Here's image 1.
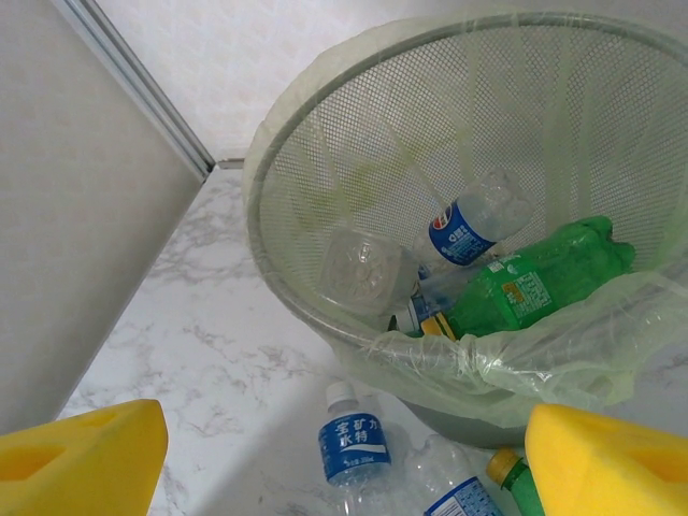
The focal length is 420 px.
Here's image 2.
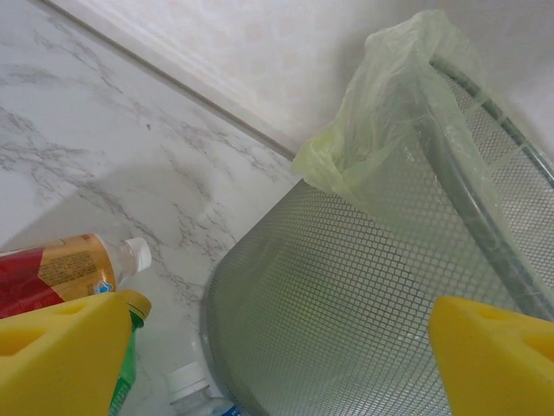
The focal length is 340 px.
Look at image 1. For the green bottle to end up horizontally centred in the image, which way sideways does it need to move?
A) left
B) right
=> A)
